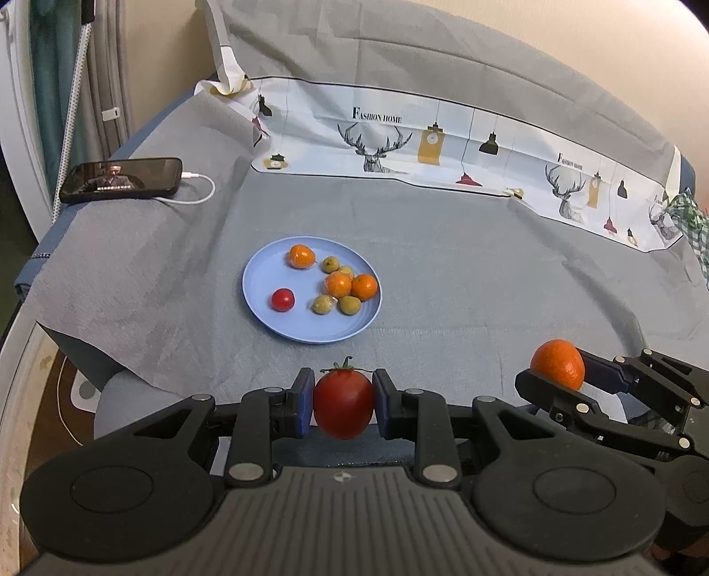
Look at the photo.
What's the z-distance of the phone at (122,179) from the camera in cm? approx. 30.5 centimetres
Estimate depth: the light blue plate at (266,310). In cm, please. approx. 42.6 centimetres
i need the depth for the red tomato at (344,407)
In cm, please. approx. 12.6 centimetres
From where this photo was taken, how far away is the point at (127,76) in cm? approx. 68.5 centimetres
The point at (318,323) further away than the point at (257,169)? nope
